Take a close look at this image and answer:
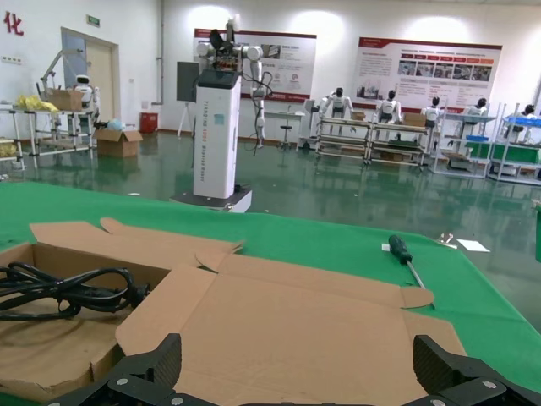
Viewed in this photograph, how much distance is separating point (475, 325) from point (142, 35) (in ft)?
26.018

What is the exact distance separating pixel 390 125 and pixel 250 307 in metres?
6.454

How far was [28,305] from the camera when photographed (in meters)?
0.413

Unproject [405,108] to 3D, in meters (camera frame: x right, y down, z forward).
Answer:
(2.603, -1.886, 6.454)

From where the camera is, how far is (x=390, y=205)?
12.899 ft

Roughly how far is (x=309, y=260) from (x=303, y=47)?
263.49 inches

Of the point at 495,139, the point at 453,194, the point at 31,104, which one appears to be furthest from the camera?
the point at 495,139

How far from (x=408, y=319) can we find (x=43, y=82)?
245.94 inches

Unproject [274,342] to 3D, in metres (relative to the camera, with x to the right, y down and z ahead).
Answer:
(0.002, 0.135, 0.325)

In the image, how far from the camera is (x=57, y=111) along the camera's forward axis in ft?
13.476

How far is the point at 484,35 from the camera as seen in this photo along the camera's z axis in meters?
5.933

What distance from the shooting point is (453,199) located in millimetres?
4371

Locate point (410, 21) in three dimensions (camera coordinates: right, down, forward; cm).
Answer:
(256.8, -341.3, 609.9)

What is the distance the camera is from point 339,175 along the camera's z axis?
509.2 cm

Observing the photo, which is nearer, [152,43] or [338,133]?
[338,133]

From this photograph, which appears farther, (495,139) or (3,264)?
(495,139)

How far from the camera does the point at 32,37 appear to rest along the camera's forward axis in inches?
195.15

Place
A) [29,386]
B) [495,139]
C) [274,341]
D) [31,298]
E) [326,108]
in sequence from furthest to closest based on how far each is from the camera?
1. [326,108]
2. [495,139]
3. [31,298]
4. [274,341]
5. [29,386]

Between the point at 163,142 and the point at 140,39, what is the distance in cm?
232.0

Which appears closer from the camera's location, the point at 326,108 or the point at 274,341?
the point at 274,341

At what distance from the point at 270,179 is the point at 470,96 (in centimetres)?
443.8

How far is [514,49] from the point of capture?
588.8cm

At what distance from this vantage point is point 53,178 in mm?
3738
